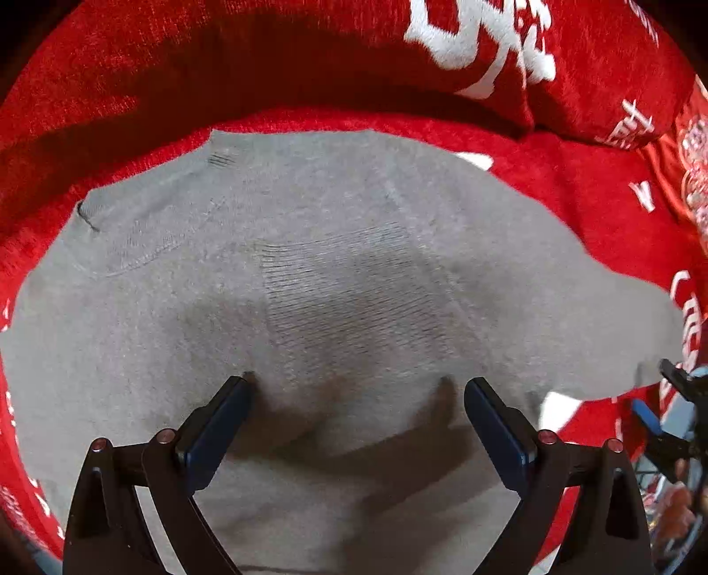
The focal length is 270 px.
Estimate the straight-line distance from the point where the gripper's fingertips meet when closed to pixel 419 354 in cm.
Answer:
3.3

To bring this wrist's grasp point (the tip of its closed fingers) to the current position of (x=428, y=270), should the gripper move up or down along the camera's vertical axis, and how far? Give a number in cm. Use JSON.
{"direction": "up", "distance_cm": 5.1}

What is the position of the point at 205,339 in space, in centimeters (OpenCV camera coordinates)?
(-7.8, 2.1, 12.5)

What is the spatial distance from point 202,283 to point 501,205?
200mm

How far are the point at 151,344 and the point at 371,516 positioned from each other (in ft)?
0.505

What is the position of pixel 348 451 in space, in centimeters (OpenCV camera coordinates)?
(-0.4, 7.4, 11.9)

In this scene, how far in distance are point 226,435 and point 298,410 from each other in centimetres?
4.1

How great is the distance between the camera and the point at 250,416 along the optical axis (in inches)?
4.66

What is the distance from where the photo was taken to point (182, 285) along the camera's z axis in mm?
131

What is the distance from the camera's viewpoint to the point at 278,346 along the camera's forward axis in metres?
0.129

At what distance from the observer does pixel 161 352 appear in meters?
0.121

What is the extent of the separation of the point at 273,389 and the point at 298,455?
0.117 ft

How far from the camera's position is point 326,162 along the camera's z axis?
158 mm

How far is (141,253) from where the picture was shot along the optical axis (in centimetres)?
13.2

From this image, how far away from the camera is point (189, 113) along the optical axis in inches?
5.67

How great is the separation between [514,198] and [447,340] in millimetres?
125

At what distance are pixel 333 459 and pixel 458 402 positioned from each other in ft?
0.234

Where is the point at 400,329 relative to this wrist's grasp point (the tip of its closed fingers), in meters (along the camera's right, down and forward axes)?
(0.023, -0.020, 0.006)

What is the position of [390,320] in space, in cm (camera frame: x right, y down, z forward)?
(1.7, 1.0, 13.7)

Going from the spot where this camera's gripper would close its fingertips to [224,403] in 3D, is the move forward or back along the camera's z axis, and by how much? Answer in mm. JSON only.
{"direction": "back", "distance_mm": 40}

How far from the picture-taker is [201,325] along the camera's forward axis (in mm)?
127

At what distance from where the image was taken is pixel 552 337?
0.488 ft

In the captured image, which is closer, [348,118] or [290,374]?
[290,374]

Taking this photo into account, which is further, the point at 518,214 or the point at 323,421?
the point at 518,214
